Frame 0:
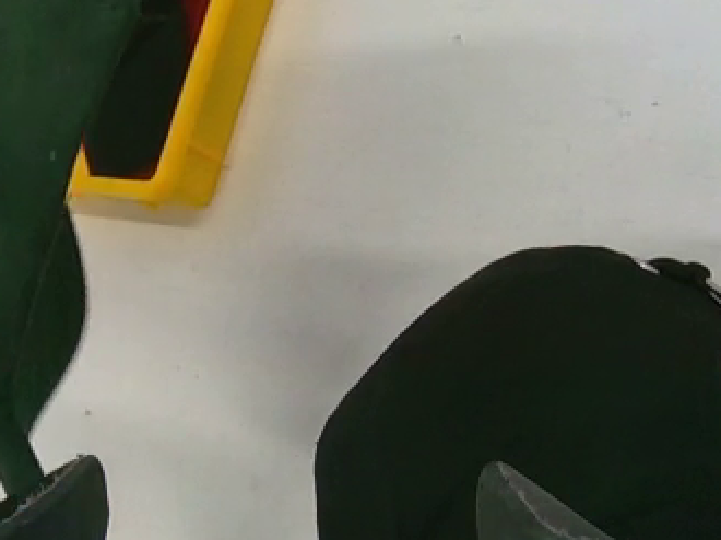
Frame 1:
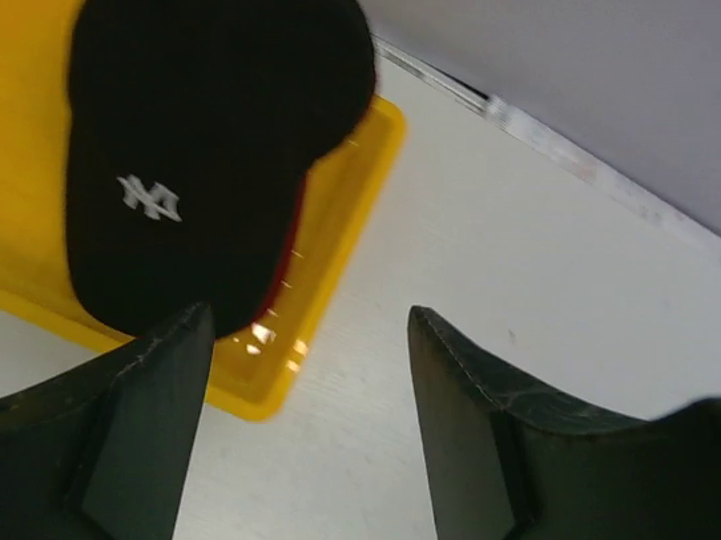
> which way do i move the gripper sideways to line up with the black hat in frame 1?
left
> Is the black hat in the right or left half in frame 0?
right
